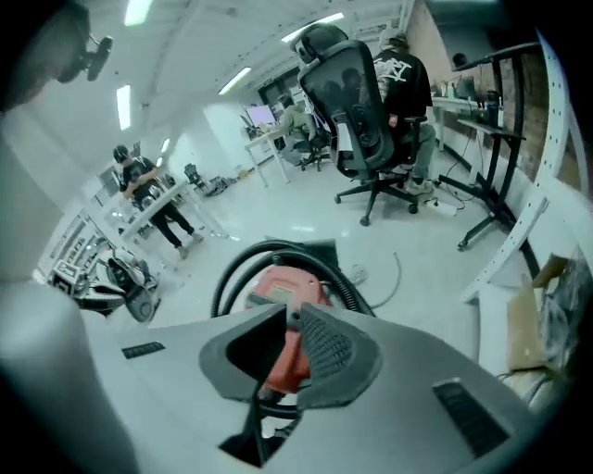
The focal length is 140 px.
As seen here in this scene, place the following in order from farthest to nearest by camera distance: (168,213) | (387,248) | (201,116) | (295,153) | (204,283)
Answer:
(201,116), (295,153), (168,213), (204,283), (387,248)

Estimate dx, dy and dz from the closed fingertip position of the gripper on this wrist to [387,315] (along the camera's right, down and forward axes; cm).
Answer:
(42.8, 31.1, 40.1)

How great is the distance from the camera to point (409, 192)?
0.925 meters

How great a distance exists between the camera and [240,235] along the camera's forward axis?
147.5 cm

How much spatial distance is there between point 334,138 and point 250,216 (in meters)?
1.284

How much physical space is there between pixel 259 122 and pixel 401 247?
2.652 meters

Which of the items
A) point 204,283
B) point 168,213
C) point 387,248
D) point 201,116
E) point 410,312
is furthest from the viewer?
point 201,116

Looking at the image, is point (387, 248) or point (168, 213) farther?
point (168, 213)

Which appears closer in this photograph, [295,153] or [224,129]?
[295,153]

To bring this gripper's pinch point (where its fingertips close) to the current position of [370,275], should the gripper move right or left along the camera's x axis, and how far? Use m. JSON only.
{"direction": "right", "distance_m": 0.413}

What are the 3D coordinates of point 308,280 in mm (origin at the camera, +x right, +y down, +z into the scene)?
(32, 104, 299)

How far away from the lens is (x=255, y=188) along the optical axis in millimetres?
2569

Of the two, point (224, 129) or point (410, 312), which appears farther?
point (224, 129)

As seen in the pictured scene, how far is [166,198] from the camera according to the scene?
39.75 inches

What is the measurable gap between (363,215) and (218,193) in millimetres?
3956

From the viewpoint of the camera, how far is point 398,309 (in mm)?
501

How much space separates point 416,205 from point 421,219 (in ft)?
0.340

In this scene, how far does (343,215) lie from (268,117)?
241.6 cm

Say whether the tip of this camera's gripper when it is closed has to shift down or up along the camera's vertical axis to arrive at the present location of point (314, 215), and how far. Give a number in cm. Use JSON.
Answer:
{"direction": "up", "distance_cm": 22.1}

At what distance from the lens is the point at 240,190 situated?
2915mm

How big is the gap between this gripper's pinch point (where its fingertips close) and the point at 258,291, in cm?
23.7

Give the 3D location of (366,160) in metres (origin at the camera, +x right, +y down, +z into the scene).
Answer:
(0.403, -0.405, 0.674)

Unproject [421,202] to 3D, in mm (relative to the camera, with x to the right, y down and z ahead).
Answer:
(990, -246, 856)

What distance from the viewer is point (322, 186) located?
1594 mm

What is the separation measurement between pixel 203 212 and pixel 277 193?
1028 millimetres

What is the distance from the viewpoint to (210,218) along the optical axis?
1395 mm

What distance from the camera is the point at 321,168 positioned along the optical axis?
2069 millimetres
